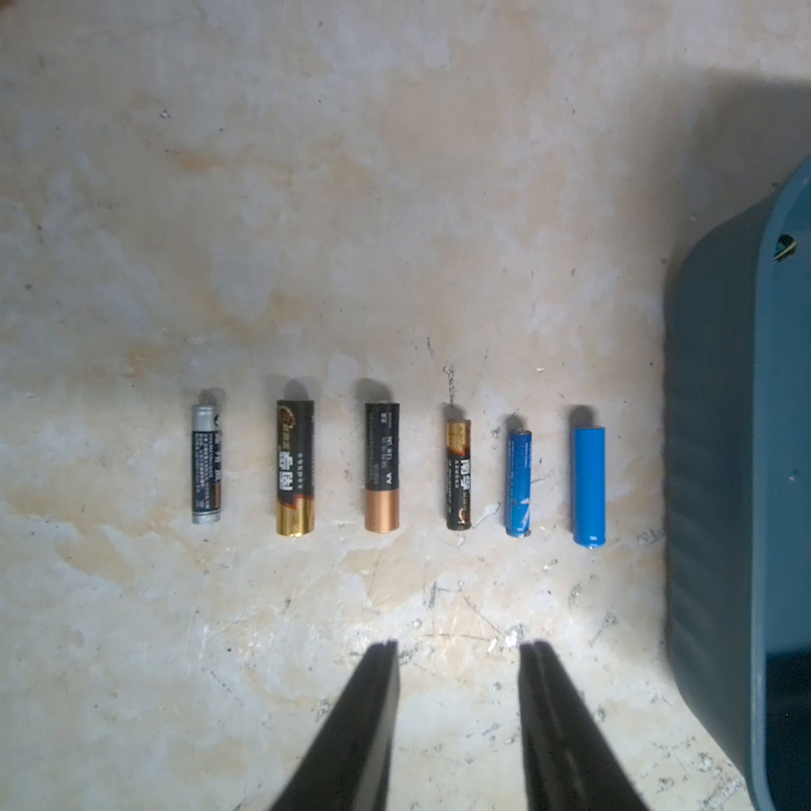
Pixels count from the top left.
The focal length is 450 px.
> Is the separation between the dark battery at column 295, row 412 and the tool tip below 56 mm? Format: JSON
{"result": false}
